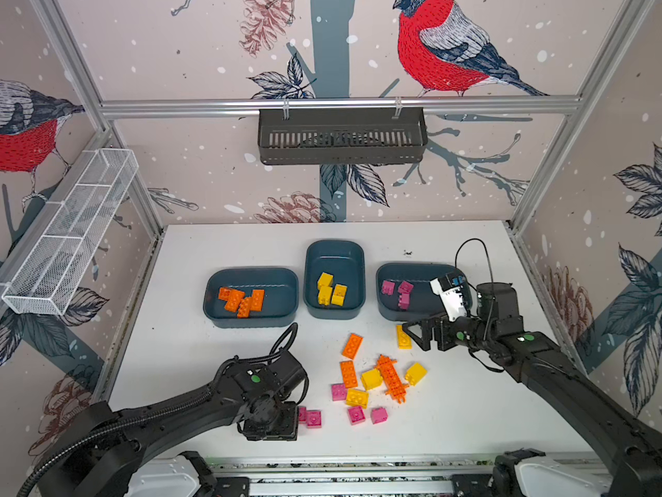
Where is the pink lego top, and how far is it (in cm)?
(405, 288), 106.4 cm
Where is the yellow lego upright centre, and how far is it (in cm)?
(340, 291), 105.8 cm
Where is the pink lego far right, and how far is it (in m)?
(379, 415), 0.839 m
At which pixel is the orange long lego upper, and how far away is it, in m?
(353, 342), 0.968 m
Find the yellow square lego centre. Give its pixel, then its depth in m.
(371, 380), 0.893 m
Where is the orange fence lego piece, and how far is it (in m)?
(396, 387), 0.881 m
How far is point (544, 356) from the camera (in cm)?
57.6
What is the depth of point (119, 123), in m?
1.017
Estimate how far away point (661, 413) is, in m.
0.742
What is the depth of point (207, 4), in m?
0.821
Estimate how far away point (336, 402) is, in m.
0.870
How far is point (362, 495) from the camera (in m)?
0.757
